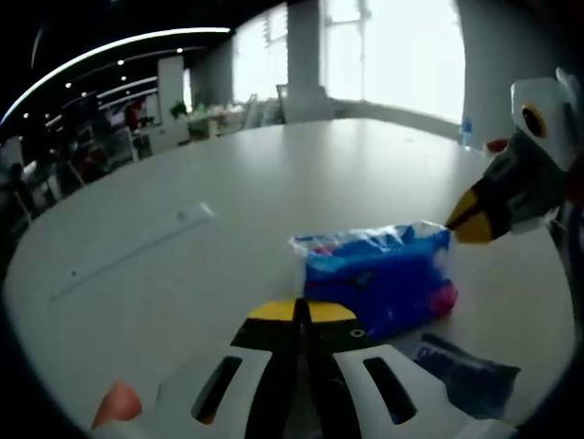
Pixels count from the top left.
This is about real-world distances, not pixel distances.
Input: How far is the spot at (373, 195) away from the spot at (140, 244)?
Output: 34.0 centimeters
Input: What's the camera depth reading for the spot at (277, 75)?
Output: 255.1 centimeters
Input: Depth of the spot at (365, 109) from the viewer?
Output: 188.3 centimeters
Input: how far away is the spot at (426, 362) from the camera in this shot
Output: 8.0 centimeters
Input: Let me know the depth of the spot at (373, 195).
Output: 29.1 centimeters
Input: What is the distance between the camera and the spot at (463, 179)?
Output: 37.1 centimeters
